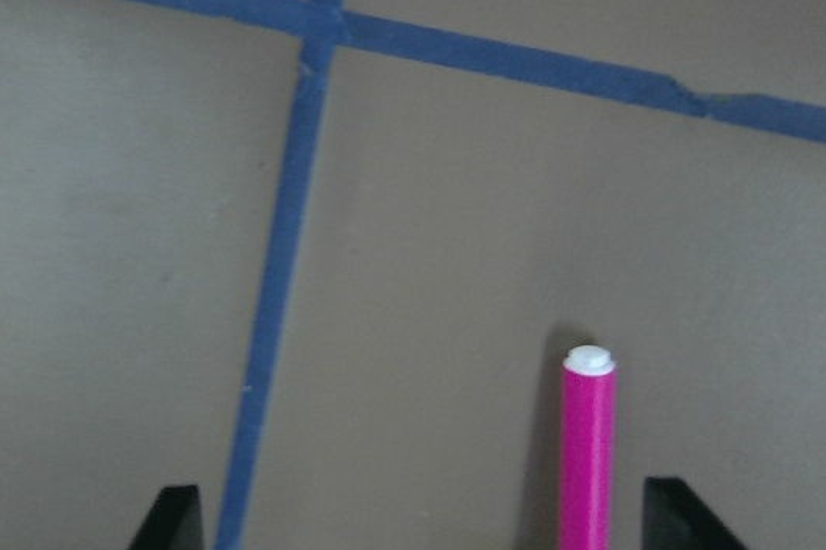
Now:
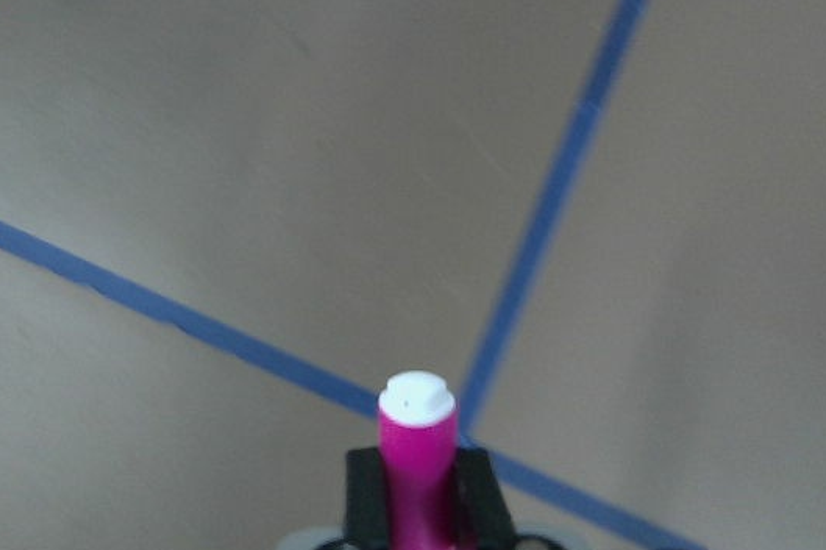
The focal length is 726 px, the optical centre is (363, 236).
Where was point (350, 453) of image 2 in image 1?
moved
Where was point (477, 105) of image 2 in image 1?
out of view
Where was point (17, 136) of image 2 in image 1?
out of view
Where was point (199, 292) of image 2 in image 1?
out of view
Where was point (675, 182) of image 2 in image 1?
out of view
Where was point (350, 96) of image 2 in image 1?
out of view
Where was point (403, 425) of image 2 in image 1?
moved
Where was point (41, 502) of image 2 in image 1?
out of view
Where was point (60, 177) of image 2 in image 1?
out of view
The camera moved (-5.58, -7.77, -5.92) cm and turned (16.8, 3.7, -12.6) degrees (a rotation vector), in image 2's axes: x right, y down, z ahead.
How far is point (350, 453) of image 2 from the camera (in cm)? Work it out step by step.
Match in image 1: it moved, so can't triangulate
Depth by eye ≈ 14.6 cm
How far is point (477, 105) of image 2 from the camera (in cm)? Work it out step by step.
Match in image 1: out of view, so can't triangulate
Depth by eye ≈ 27.9 cm
